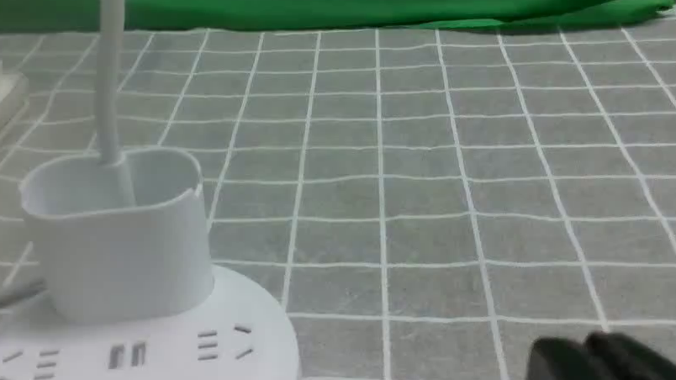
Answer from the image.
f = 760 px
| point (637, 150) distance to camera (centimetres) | 43.3 |
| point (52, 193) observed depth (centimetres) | 30.7 |
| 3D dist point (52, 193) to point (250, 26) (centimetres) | 27.4 |
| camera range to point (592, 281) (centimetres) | 36.2 |
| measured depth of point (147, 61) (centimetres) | 51.5 |
